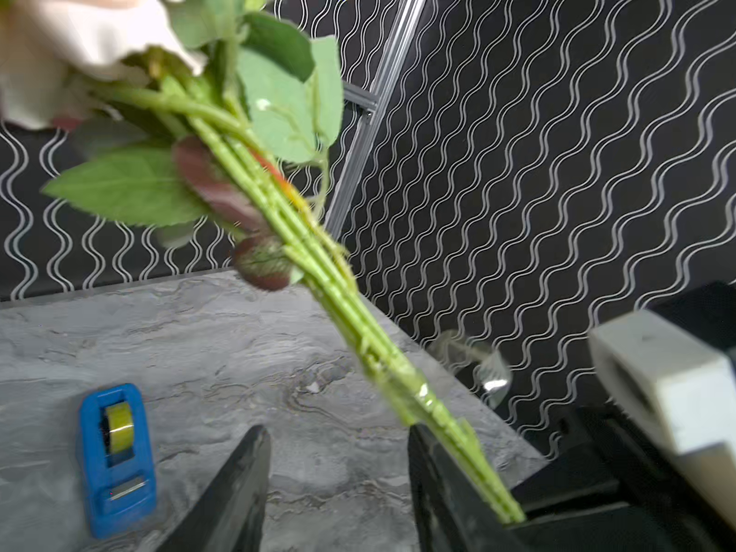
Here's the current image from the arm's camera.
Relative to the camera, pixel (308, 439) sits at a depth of 414 mm.
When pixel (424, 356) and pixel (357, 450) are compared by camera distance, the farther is pixel (424, 356).
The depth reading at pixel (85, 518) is 266 mm.
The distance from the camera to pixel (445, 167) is 636 mm.
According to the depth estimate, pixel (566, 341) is 542 mm from the camera.
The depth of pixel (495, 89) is 561 mm.
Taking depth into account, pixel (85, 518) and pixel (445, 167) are 689 mm apart.
